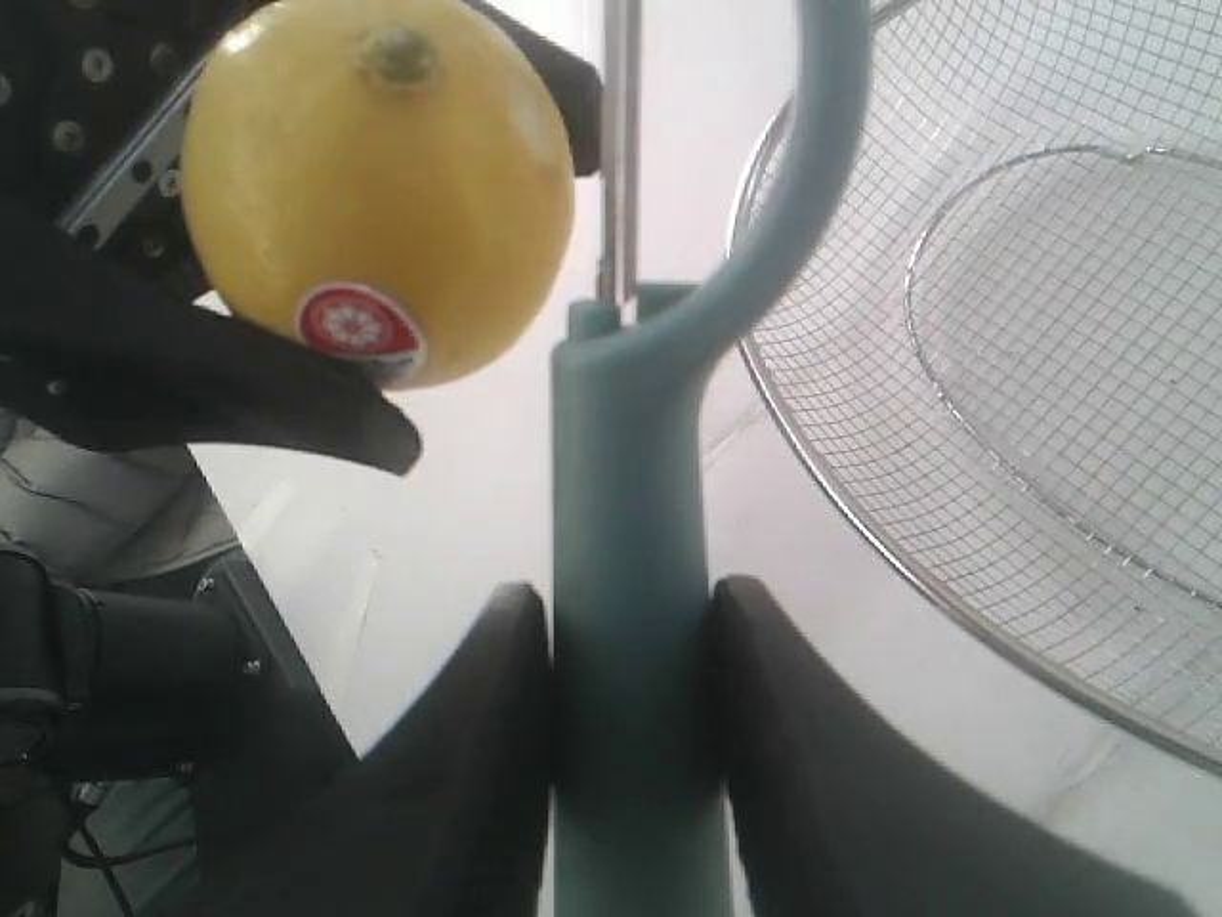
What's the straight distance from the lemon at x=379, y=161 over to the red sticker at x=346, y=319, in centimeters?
2.1 cm

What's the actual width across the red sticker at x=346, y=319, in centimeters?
1.6 cm

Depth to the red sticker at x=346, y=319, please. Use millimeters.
122 mm

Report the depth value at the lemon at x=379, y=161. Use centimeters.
11.4 cm

